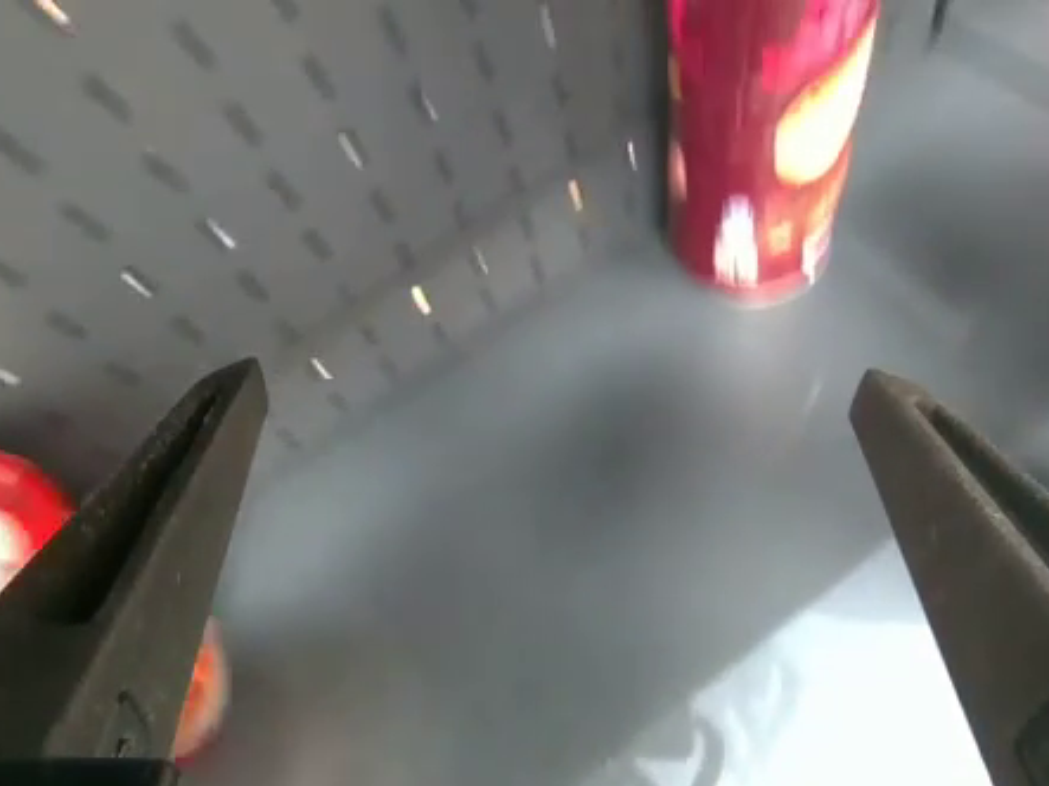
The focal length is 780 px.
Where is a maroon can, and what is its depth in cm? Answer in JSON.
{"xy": [768, 55], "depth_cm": 21.5}
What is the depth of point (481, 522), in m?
0.288
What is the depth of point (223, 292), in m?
0.241
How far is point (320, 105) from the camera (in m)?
0.216
